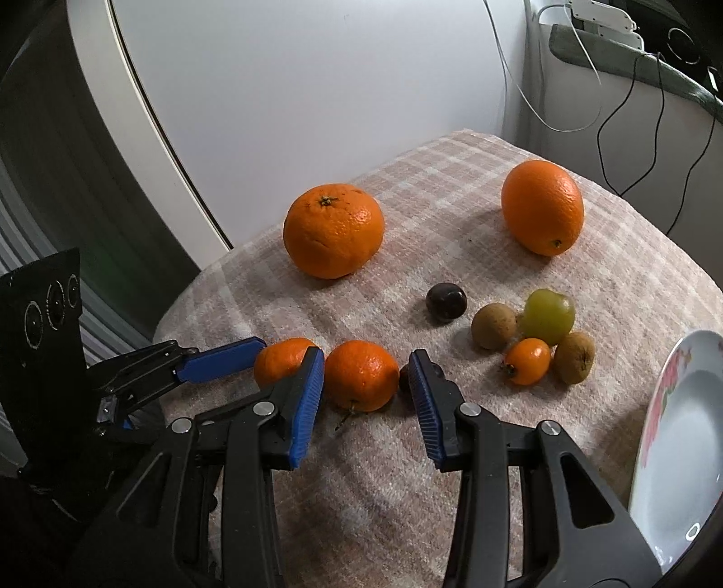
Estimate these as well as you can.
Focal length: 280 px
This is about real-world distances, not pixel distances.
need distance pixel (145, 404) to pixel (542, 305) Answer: 233 mm.
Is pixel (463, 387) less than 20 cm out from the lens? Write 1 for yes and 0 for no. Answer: 1
